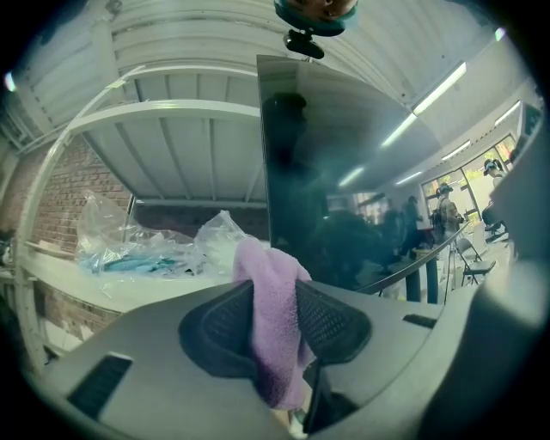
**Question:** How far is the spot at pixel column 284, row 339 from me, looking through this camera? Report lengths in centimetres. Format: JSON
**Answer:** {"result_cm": 9.4}

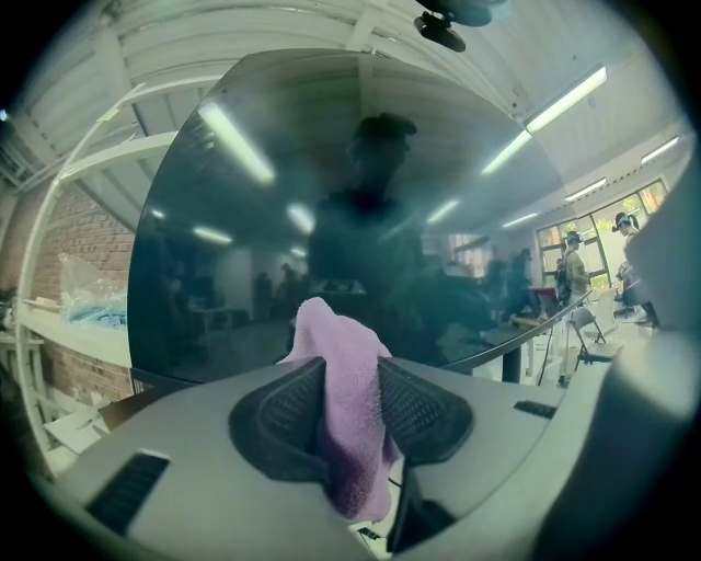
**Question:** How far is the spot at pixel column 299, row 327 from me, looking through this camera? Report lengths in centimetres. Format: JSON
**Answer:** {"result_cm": 11.3}

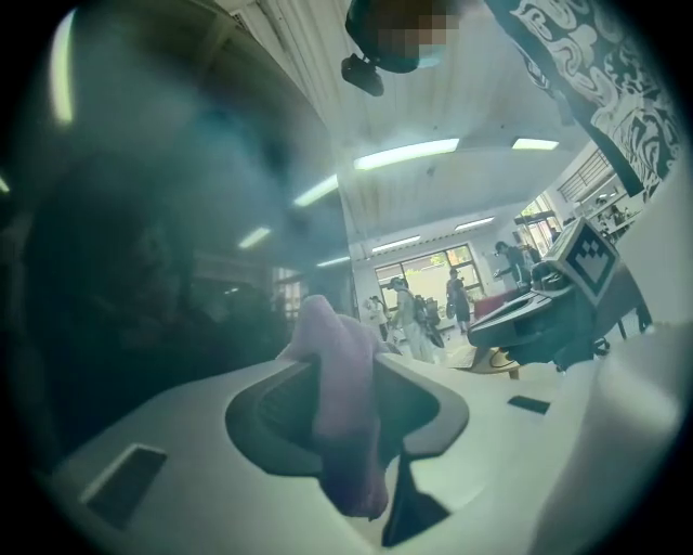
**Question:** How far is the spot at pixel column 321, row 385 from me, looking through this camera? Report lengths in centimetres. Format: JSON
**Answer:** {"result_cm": 10.1}

